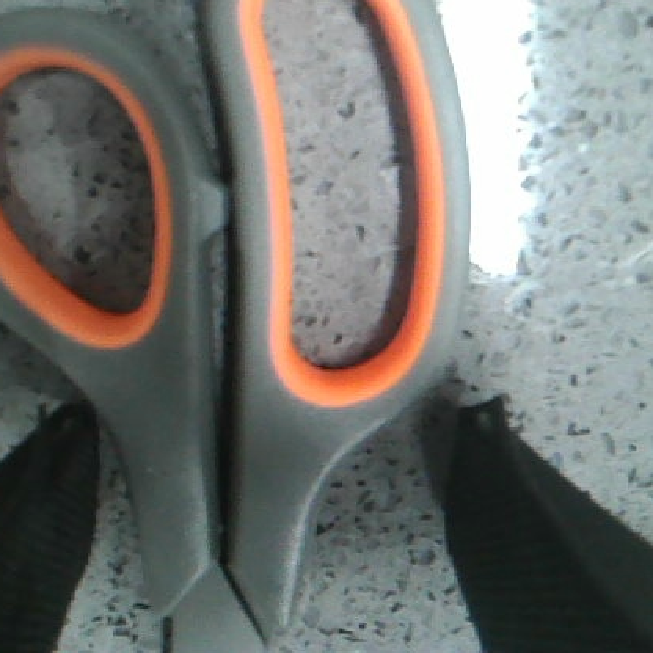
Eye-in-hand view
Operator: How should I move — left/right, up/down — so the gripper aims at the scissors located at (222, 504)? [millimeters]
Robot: left by 9 mm, down by 9 mm
